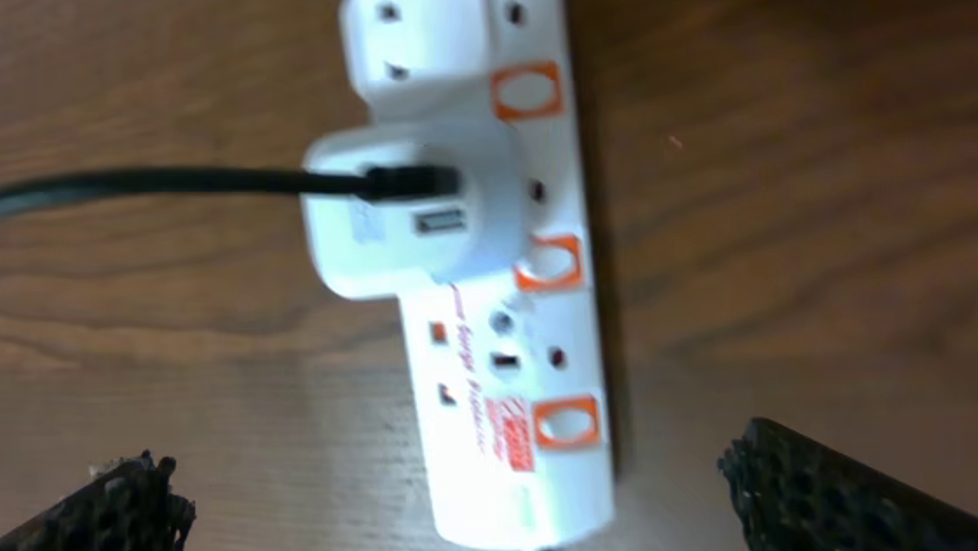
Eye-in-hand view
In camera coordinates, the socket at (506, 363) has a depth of 19.1 cm.
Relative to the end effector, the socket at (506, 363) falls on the right.
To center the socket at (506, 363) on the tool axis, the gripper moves 2.6 cm to the right and 3.4 cm down.
